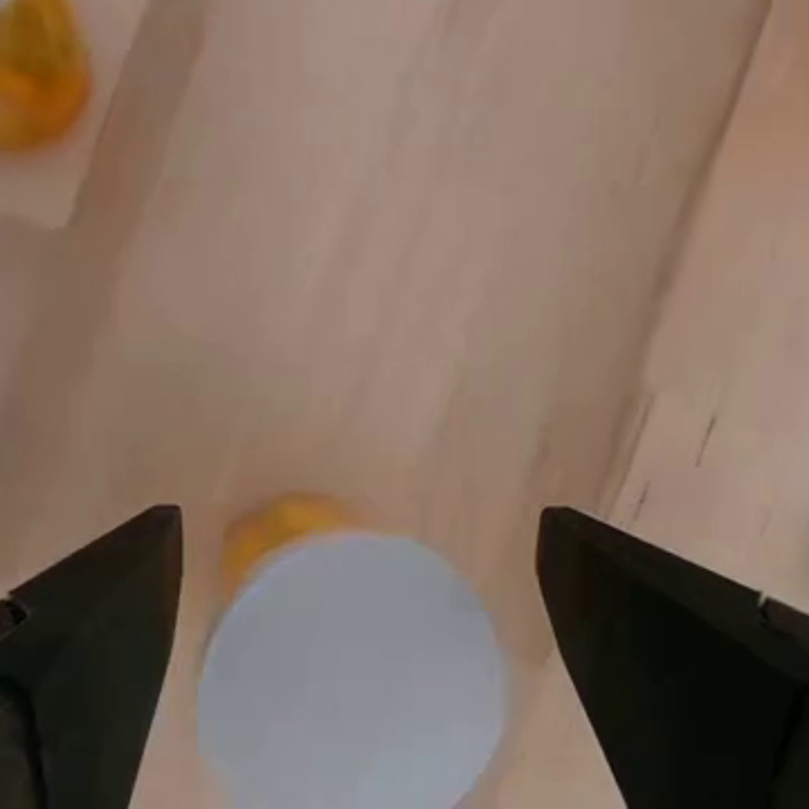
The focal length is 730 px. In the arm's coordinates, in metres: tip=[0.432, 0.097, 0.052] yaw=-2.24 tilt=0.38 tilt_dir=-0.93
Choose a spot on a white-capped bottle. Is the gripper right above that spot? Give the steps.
White-capped bottle: at (351, 648)
Going straight down, the gripper lands at: (374, 533)
Offset right in the image ≈ -0.005 m
Offset up in the image ≈ -0.013 m
Image right, in the arm's axes = (cos(yaw), sin(yaw)) = (cos(-2.24), sin(-2.24)) = (-0.620, -0.784)
Image up, in the arm's axes = (-sin(yaw), cos(yaw)) = (0.784, -0.620)
Move = offset right × image right + offset up × image up = -0.005 × (-0.620, -0.784) + (-0.013) × (0.784, -0.620) = (-0.007, 0.012) m
Target = tip + move = (0.432, 0.097) + (-0.007, 0.012) = (0.425, 0.109) m
Distance to move = √((-0.007)² + 0.012²) = 0.014 m
Lined up (within 0.02 m)? 0.014 < 0.02, so yes
